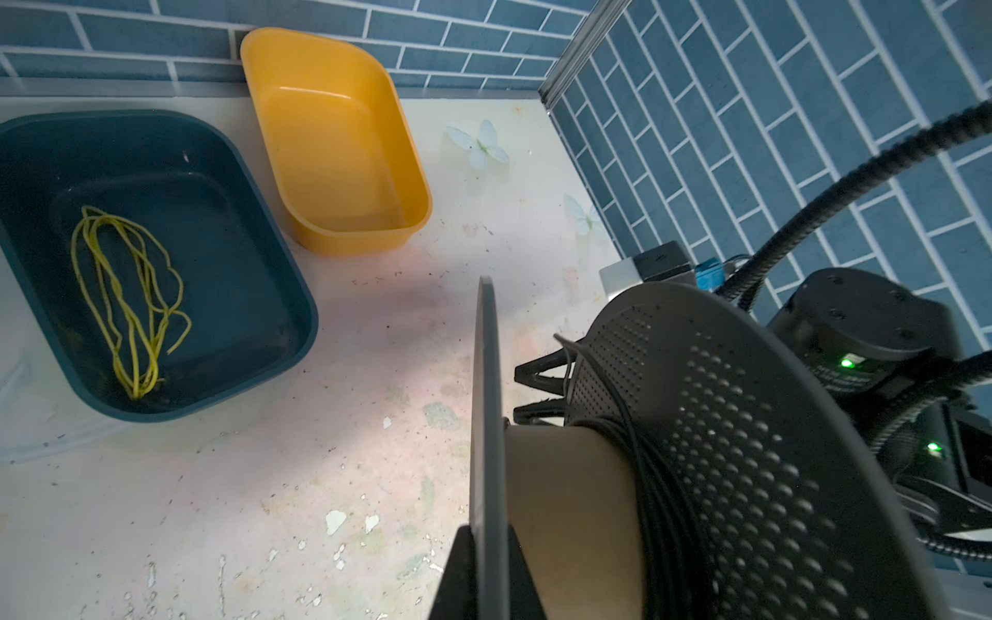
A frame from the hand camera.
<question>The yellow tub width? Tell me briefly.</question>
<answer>Somewhere near 166 mm.</answer>
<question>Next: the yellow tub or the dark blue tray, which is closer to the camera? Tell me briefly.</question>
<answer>The dark blue tray, by the look of it.</answer>
